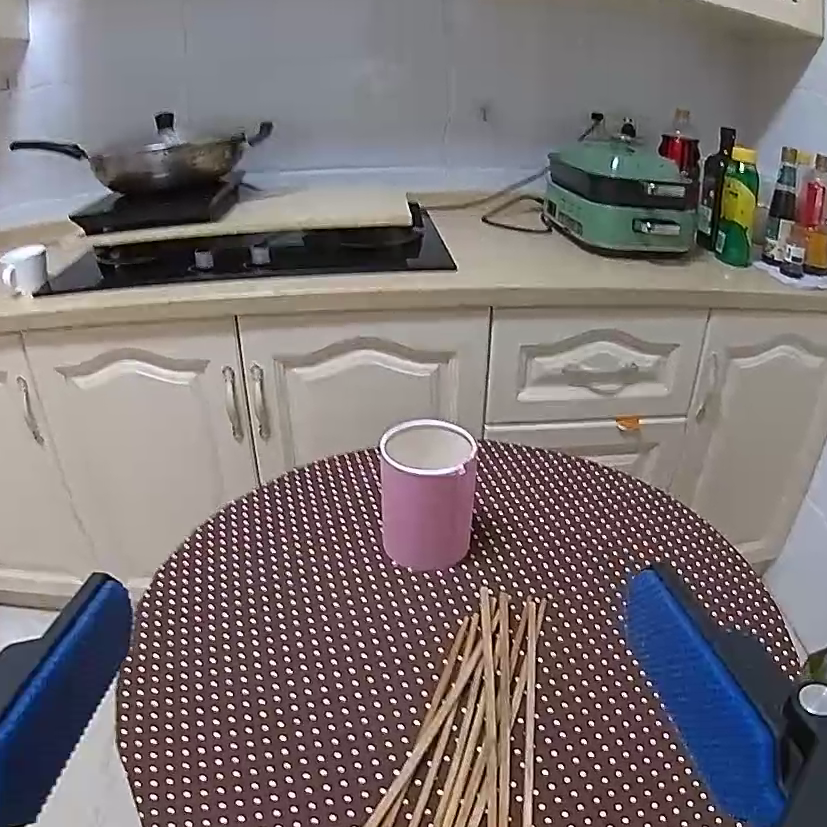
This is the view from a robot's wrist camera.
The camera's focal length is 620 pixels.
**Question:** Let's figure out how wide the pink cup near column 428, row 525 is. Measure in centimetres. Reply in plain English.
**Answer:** Around 7.4 cm, I'd say.

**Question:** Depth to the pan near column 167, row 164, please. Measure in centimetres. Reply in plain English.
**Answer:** Estimated at 98.3 cm.

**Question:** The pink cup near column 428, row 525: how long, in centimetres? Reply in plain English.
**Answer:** Best guess, 12.6 cm.

